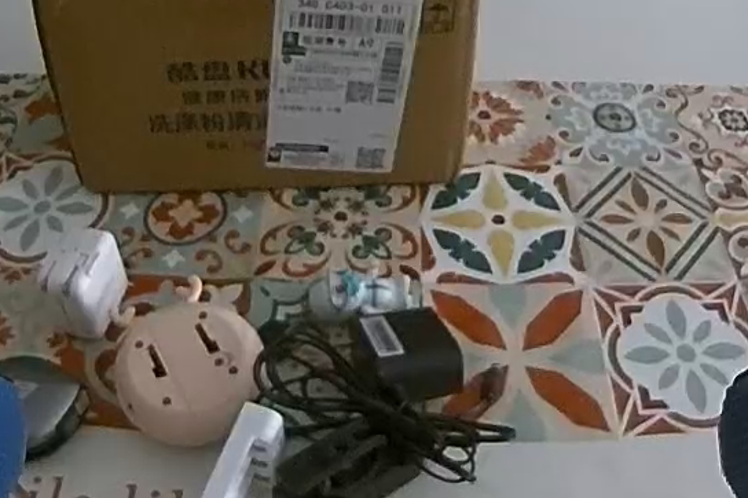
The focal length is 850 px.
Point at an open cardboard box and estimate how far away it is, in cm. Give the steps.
Location: (261, 32)
Opposite edges: (37, 33), (478, 19)
Apparent size = sqrt((478 - 37)**2 + (33 - 19)**2) = 441 px
Real size ~ 23.8 cm
Distance = focal length * real size / apparent size = 850 * 23.8 / 441 = 45.9 cm
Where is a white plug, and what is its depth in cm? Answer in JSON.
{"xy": [85, 281], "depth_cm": 39.8}
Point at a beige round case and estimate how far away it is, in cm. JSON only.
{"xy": [189, 372], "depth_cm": 36.7}
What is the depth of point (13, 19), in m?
0.677
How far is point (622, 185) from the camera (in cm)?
51.6
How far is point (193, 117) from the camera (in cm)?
47.1
